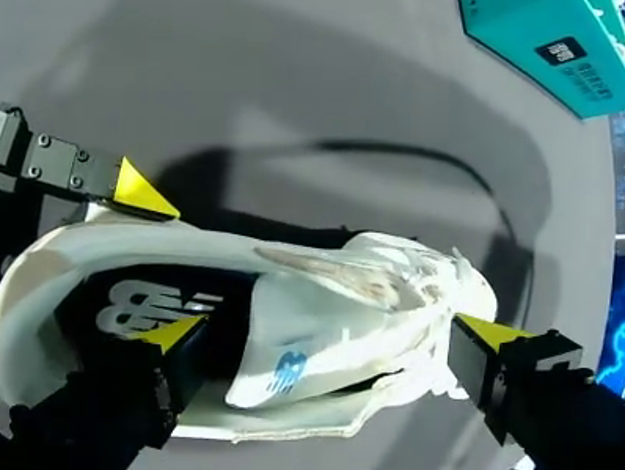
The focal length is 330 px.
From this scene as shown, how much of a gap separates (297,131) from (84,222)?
5.55 inches

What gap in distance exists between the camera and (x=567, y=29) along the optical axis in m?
0.216

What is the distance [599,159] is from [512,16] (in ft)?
1.518

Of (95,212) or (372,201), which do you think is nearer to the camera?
(95,212)

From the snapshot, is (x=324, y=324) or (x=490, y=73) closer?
(x=324, y=324)

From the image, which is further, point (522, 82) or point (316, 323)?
point (522, 82)

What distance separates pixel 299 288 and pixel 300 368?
0.029 metres

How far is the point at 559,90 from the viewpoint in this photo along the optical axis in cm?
35.0

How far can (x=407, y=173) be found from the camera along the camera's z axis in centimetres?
24.7

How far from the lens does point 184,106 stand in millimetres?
177

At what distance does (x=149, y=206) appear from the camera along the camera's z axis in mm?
141

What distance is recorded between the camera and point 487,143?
292mm

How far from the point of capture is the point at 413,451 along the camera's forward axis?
0.266 meters

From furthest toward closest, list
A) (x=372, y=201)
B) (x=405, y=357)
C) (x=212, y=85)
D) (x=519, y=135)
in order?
(x=519, y=135) → (x=372, y=201) → (x=212, y=85) → (x=405, y=357)

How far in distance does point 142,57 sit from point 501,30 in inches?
13.14

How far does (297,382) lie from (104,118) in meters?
0.170

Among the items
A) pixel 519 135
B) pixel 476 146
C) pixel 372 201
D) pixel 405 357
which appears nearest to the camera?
pixel 405 357

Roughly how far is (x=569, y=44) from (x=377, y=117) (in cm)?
26.4

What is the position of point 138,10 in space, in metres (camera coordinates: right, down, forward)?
(-0.115, -0.140, 0.156)

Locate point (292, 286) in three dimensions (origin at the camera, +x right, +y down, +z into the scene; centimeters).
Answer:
(-0.7, 1.8, 11.3)

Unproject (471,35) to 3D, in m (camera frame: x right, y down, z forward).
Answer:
(0.171, -0.212, 0.281)

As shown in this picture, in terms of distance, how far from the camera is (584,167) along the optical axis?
0.431m

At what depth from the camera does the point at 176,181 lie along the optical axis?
17.8 cm
